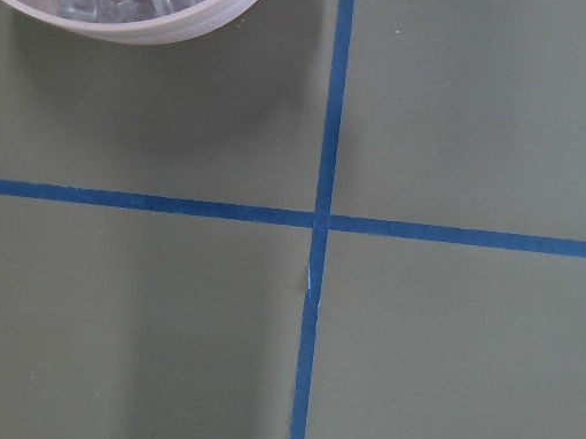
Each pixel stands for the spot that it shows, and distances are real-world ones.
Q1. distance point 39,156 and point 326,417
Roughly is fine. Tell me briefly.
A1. Estimated: 255mm.

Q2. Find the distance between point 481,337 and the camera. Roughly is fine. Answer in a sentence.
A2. It's 333mm away.

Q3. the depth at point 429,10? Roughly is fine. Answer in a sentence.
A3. It's roughly 339mm from the lens.

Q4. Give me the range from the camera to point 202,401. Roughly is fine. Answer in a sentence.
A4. The camera is 344mm from point 202,401.

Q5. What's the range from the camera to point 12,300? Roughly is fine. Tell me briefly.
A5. Estimated at 354mm.

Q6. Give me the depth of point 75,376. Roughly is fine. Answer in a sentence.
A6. I'd estimate 350mm.

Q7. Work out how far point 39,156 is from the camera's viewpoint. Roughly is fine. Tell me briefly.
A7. Maybe 355mm.

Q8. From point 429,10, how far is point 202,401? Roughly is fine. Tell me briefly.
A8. Looks like 292mm.

